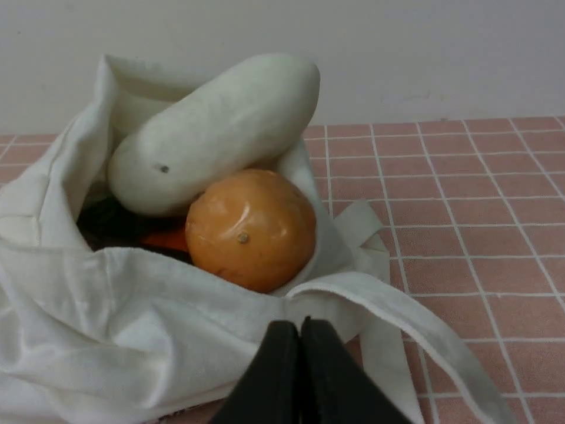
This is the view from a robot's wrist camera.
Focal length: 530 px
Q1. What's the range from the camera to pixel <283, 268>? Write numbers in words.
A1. twenty-six centimetres

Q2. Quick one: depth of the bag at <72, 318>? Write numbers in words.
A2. twenty-one centimetres

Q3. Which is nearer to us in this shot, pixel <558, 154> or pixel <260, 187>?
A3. pixel <260, 187>

